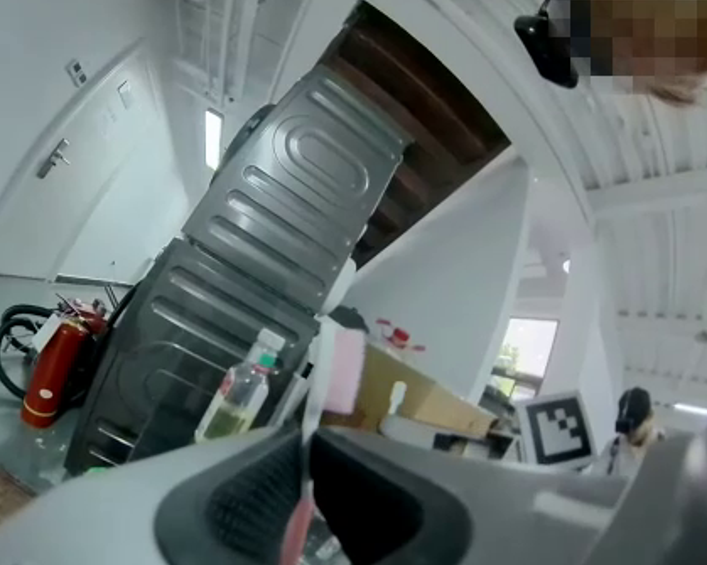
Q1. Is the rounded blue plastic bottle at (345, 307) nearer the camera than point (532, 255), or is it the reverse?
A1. not in the image

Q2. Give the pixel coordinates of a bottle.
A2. (240, 390)

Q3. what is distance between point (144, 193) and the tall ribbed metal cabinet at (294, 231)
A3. 305 cm

